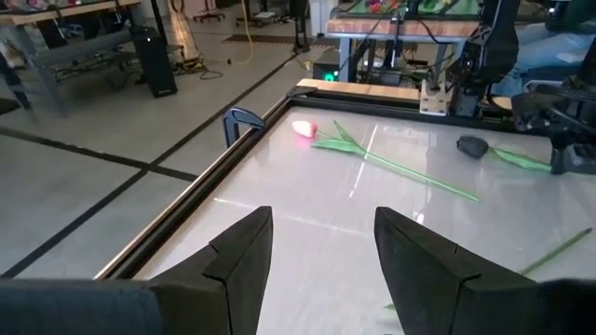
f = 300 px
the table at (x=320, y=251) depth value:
0.363 meters
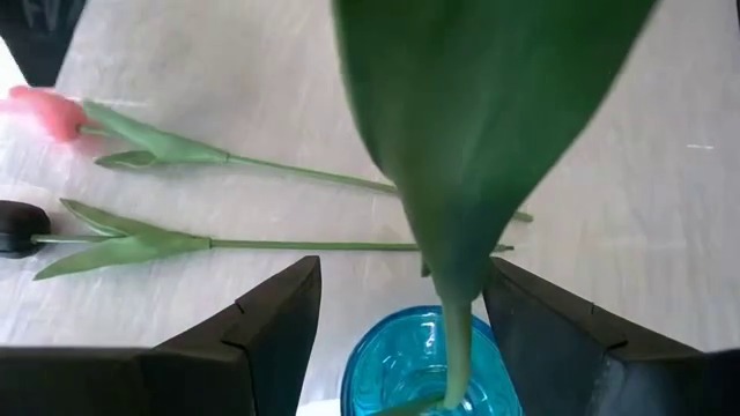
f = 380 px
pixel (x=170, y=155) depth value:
0.247 meters
